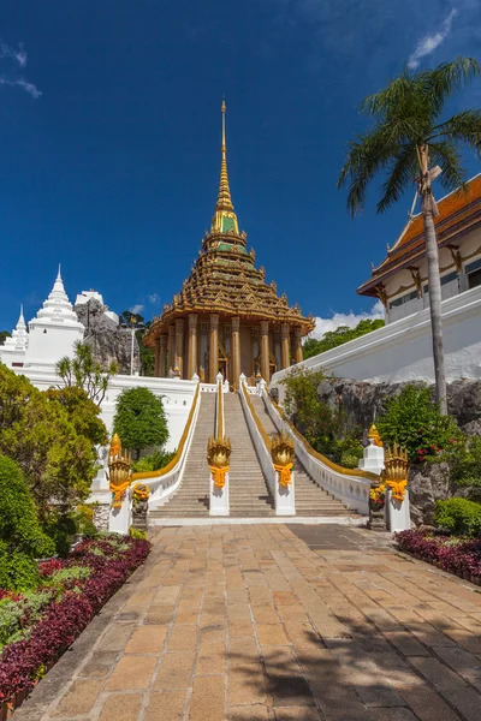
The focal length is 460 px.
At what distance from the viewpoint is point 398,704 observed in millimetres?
2973

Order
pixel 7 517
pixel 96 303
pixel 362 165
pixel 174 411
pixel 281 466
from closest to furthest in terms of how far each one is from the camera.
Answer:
pixel 7 517
pixel 281 466
pixel 362 165
pixel 174 411
pixel 96 303

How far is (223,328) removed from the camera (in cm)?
3681

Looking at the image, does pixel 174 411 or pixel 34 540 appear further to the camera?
pixel 174 411

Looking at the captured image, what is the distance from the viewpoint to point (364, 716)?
2.83 meters

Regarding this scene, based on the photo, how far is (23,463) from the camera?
23.3 feet

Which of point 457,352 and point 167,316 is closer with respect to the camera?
point 457,352

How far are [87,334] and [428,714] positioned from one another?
5961cm

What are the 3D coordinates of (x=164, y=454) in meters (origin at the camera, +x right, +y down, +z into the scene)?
(-3.62, 4.47, 21.95)

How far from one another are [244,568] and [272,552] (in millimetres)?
1331

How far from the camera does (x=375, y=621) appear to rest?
452 cm

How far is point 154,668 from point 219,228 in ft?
137

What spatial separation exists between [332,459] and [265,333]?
761 inches

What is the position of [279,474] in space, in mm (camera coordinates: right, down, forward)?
(1073, 3119, 12727)

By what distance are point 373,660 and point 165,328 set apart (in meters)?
35.7

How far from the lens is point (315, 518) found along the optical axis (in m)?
11.9

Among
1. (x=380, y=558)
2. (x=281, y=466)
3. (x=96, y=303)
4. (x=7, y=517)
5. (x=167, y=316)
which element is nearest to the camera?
(x=7, y=517)

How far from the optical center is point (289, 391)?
22.4 metres

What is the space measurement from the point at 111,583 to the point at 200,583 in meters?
1.16

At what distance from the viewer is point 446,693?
3.11 metres

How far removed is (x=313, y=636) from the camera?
415 centimetres

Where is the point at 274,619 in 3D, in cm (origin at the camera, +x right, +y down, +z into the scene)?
(34, 258, 462)

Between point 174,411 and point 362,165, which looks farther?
point 174,411
